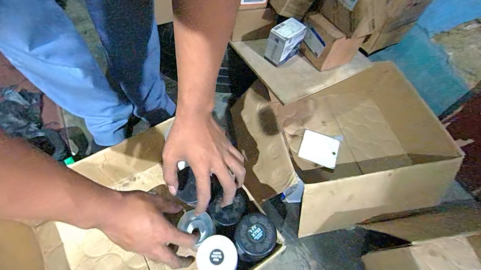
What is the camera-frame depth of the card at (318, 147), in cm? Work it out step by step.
Edges: (300, 143), (337, 155)
Real size across the line of sight: about 11.3 cm
Size in the image = sqrt((337 - 300)^2 + (155 - 143)^2) = 39 px
Focal length: about 230 px
Depth = focal length * real size / size in the image = 230 * 11.3 / 39 = 66.6 cm
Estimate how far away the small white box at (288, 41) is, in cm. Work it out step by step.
Edges: (294, 18), (273, 64)
Real size across the line of sight: about 12.6 cm
Size in the image = sqrt((294 - 273)^2 + (64 - 18)^2) = 51 px
Depth = focal length * real size / size in the image = 230 * 12.6 / 51 = 56.8 cm
